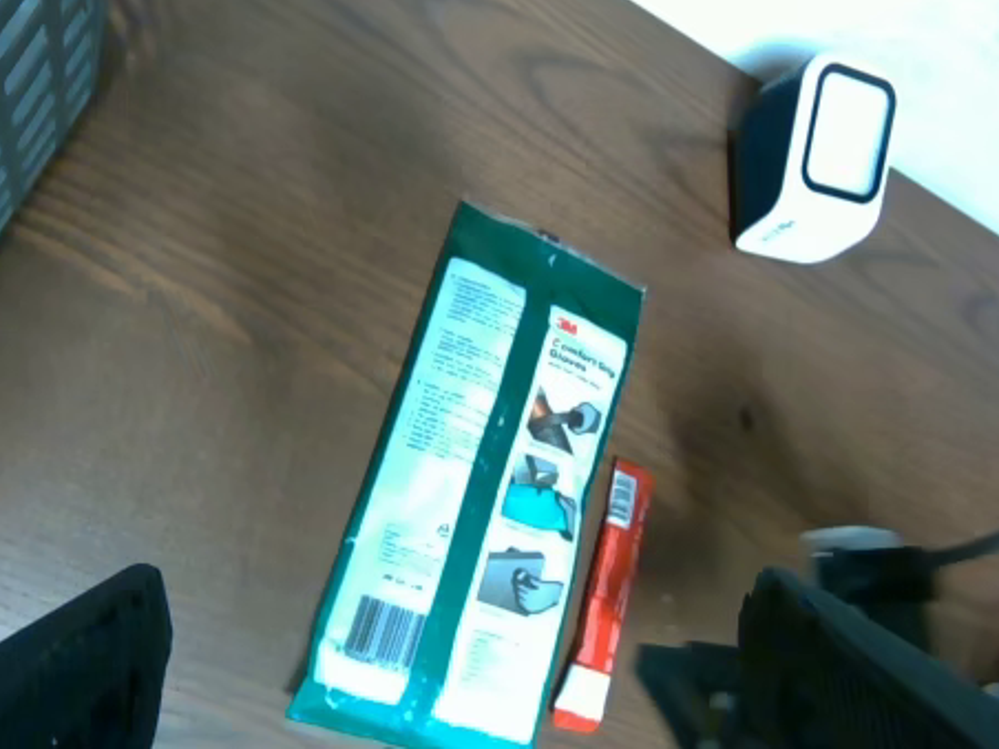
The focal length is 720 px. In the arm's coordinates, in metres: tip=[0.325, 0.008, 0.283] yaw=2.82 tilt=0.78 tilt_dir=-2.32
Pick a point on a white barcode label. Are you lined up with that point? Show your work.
White barcode label: pixel (383, 639)
Where the gripper would land, going straight down: (221, 545)
Error right in the picture ~ 0.082 m
Error up in the picture ~ -0.046 m
Picture right, in the arm's axes = (cos(yaw), sin(yaw)) = (cos(2.82), sin(2.82)) = (-0.949, 0.316)
Picture up, in the arm's axes = (-sin(yaw), cos(yaw)) = (-0.316, -0.949)
Move = error right * picture right + error up * picture up = 0.082 * (-0.949, 0.316) + (-0.046) * (-0.316, -0.949) = (-0.063, 0.070) m
New position = tip + move = (0.325, 0.008) + (-0.063, 0.070) = (0.262, 0.078) m
Distance to move = sqrt((-0.063)**2 + 0.070**2) = 0.094 m
Lined up (within 0.02 m)? 0.094 >= 0.02, so no
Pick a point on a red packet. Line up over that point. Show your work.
Red packet: pixel (580, 705)
Where the gripper would land, going straight down: (221, 545)
Error right in the picture ~ 0.203 m
Error up in the picture ~ -0.090 m
Picture right, in the arm's axes = (cos(yaw), sin(yaw)) = (cos(2.82), sin(2.82)) = (-0.949, 0.316)
Picture up, in the arm's axes = (-sin(yaw), cos(yaw)) = (-0.316, -0.949)
Move = error right * picture right + error up * picture up = 0.203 * (-0.949, 0.316) + (-0.090) * (-0.316, -0.949) = (-0.164, 0.150) m
New position = tip + move = (0.325, 0.008) + (-0.164, 0.150) = (0.161, 0.158) m
Distance to move = sqrt((-0.164)**2 + 0.150**2) = 0.222 m
Lined up already (within 0.02 m)? 0.222 >= 0.02, so no
